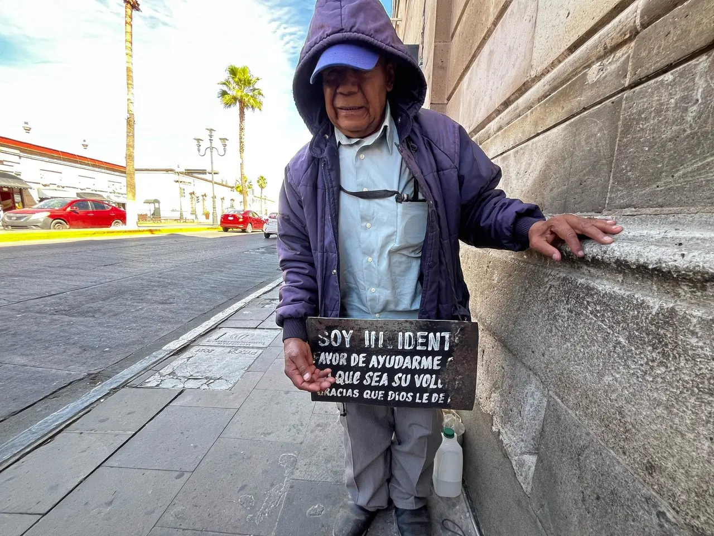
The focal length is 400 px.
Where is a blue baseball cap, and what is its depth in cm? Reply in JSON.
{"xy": [346, 58], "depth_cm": 102.9}
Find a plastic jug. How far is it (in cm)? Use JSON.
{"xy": [448, 466], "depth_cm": 145.0}
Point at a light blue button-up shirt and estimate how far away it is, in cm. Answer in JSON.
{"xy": [377, 229], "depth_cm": 113.0}
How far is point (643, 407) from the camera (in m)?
0.702
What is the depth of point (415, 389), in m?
1.121
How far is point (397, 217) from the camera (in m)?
1.110
